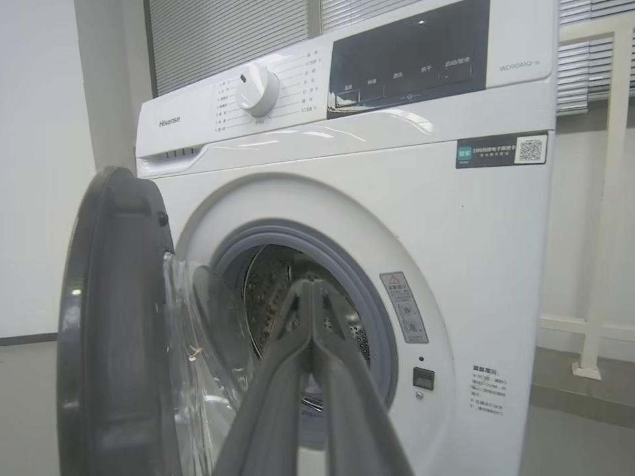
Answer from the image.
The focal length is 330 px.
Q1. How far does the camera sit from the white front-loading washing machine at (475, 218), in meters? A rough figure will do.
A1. approximately 0.27 m

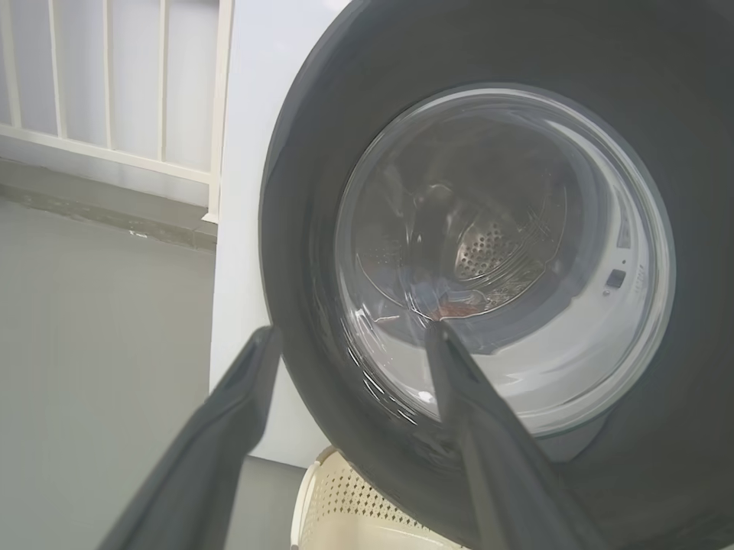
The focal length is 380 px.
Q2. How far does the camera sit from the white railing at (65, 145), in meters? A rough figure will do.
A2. approximately 1.08 m

